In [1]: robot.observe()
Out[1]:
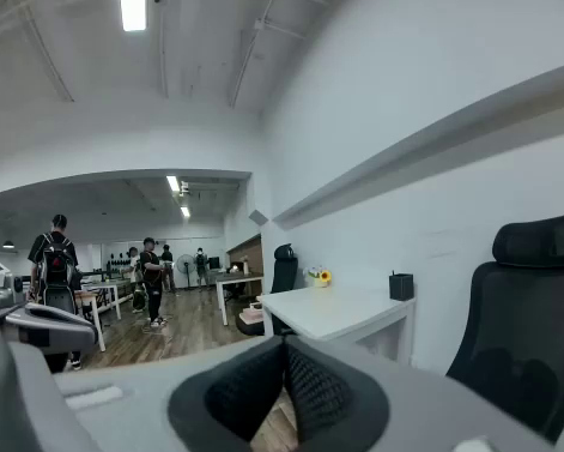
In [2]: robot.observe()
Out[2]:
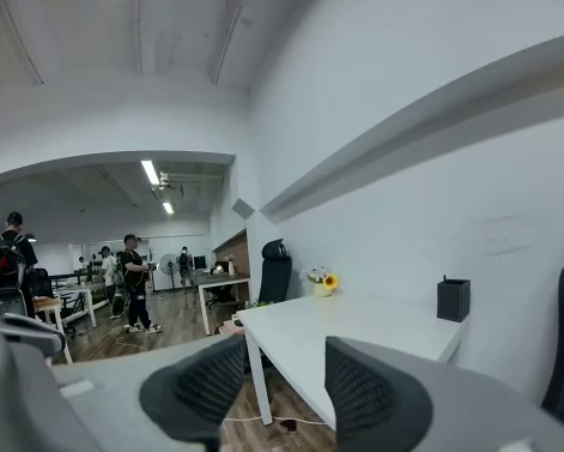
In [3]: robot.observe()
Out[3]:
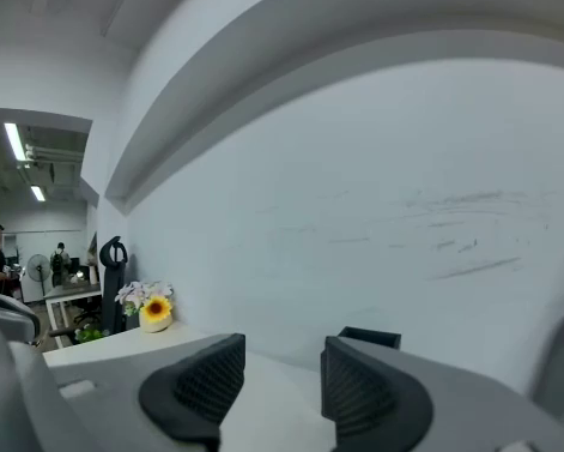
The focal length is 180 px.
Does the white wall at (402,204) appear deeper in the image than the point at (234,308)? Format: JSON {"result": false}
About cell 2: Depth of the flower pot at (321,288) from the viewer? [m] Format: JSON {"result_m": 0.96}
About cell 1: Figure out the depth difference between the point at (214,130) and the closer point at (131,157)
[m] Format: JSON {"result_m": 0.43}
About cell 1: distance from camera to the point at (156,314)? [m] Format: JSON {"result_m": 2.81}
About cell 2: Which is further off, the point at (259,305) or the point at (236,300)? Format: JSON {"result": "point at (236,300)"}
